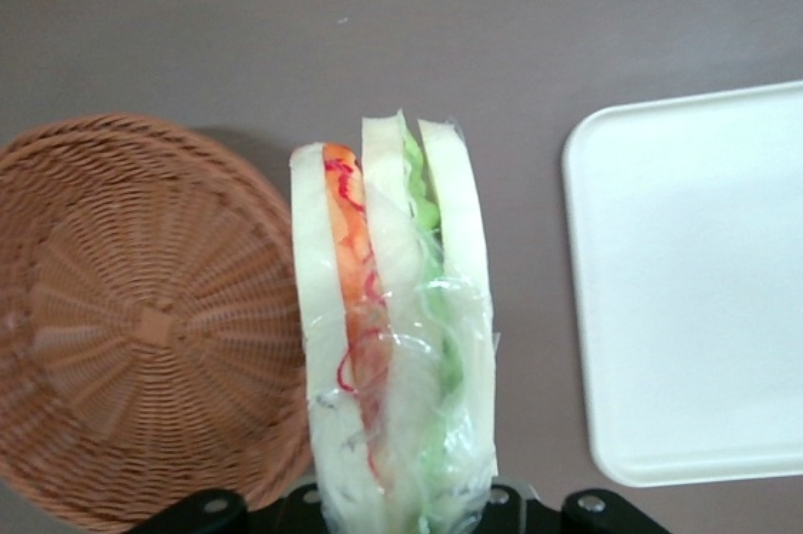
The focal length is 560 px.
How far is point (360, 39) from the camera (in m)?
0.376
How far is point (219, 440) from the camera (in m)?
0.413
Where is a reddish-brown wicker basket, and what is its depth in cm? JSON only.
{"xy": [136, 326], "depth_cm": 40.4}
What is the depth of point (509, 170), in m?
0.380
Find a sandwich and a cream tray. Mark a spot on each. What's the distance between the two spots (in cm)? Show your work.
Sandwich: pixel (393, 354), depth ≈ 10.9 cm
Cream tray: pixel (750, 274), depth ≈ 37.4 cm
Offset in the image plane ≈ 21.0 cm
Depth offset = 37.4 − 10.9 = 26.5 cm
Distance = √(offset in the image plane² + depth offset²) = √(21.0² + 26.5²) = 33.8 cm
